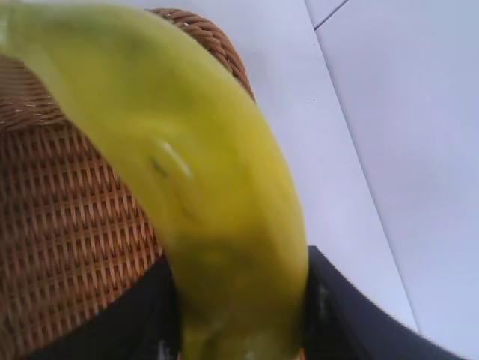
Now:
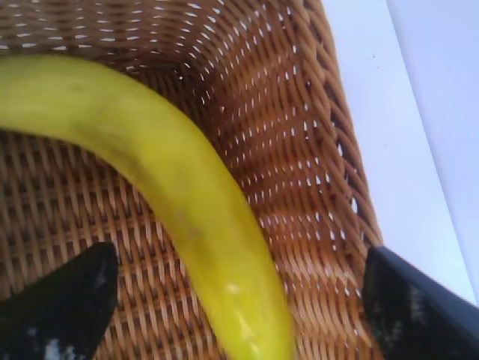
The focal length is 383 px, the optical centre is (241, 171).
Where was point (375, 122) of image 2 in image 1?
[318, 149]
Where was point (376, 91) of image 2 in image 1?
[320, 125]
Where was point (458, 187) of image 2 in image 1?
[389, 199]
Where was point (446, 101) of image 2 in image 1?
[376, 131]
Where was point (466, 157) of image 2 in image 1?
[393, 176]
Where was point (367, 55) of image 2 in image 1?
[312, 97]
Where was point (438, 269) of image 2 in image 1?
[372, 266]
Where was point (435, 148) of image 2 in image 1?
[370, 169]
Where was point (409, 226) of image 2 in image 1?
[347, 232]
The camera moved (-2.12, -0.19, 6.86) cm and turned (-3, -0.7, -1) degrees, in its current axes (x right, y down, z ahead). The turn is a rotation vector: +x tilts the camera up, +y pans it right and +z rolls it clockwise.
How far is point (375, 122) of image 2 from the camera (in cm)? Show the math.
In image 1: (318, 149)
Lens distortion: small
Without the rotation = (318, 149) rotated by (3, 0.7, 1) degrees = (324, 130)
Disparity in x = 324 − 375 = -51 px
Pixels from centre = 324 − 241 = 83 px
Depth = (focal length × move right − pixels from centre × move ahead) ÷ disparity = (383 × (-2.12) − 83 × 6.86) ÷ (-51) = (-811.96 − 569.38) ÷ (-51) = -1381.34 ÷ (-51) = 27.1 cm
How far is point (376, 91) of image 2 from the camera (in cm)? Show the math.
In image 1: (320, 125)
Lens distortion: small
Without the rotation = (320, 125) rotated by (3, 0.7, 1) degrees = (326, 106)
Disparity in x = 326 − 376 = -50 px
Pixels from centre = 326 − 241 = 85 px
Depth = (focal length × move right − pixels from centre × move ahead) ÷ disparity = (383 × (-2.12) − 85 × 6.86) ÷ (-50) = (-811.96 − 583.1) ÷ (-50) = -1395.06 ÷ (-50) = 27.9 cm
